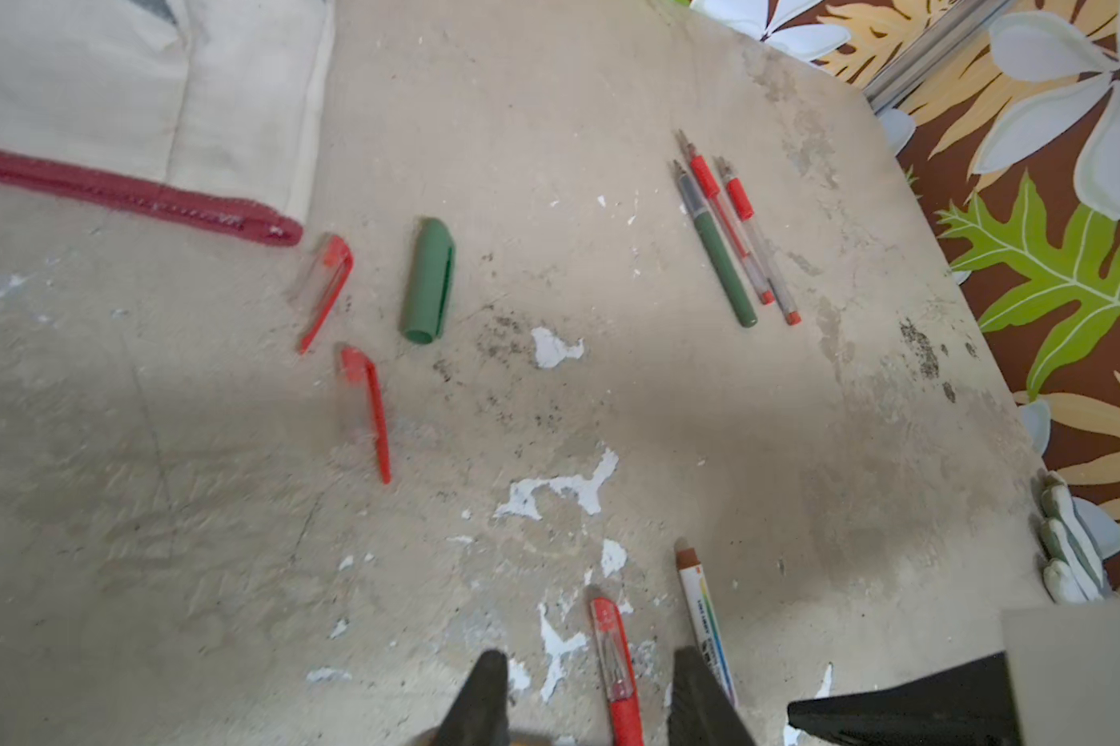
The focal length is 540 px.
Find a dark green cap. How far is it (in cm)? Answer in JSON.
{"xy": [428, 281], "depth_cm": 23.4}
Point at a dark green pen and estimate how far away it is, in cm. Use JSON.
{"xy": [724, 269], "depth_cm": 36.2}
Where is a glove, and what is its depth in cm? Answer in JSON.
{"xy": [74, 69], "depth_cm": 19.1}
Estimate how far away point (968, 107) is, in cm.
65.8
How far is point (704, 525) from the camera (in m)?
0.279
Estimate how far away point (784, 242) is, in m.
0.432
